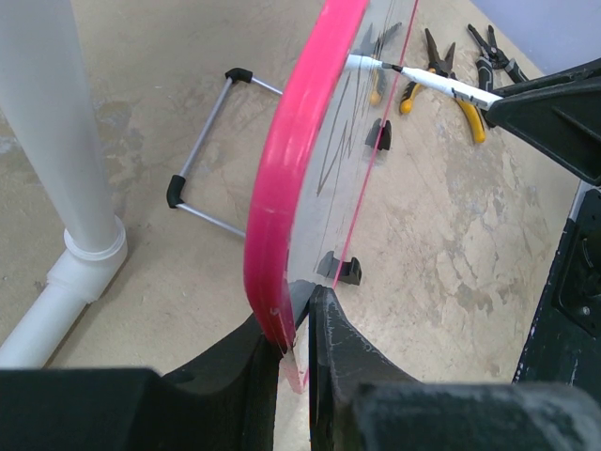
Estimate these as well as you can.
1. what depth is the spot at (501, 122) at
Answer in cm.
24.3cm from the camera.
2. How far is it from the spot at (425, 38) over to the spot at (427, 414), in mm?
They're about 557mm apart.
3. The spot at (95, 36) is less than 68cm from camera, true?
Yes.
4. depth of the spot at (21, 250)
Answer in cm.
Maybe 28.0cm.
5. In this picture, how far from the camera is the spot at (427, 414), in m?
Estimated at 0.032m.
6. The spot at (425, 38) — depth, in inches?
The depth is 19.9in.
